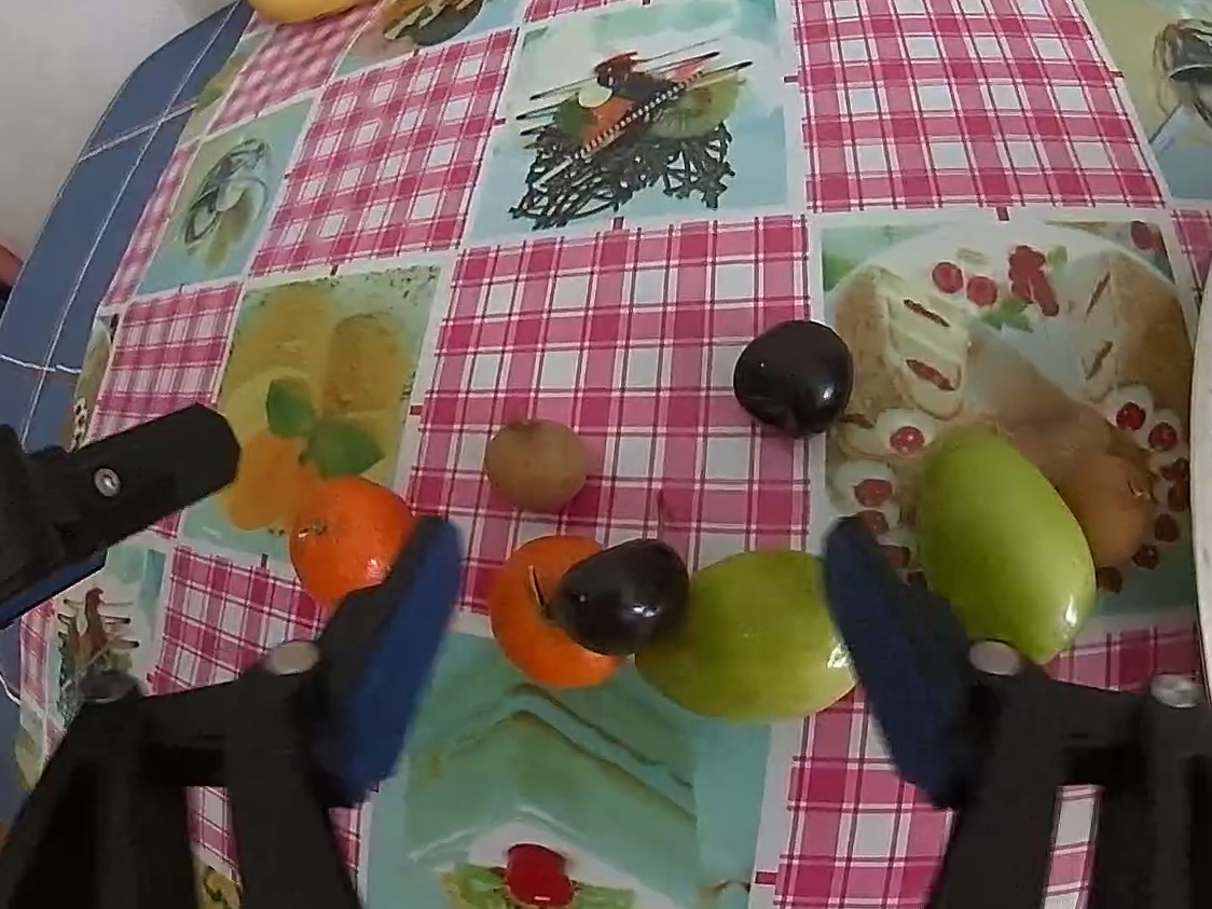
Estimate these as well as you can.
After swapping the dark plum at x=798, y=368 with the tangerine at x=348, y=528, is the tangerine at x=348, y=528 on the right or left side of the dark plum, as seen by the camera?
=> right
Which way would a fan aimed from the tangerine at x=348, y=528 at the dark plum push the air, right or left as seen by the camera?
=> right
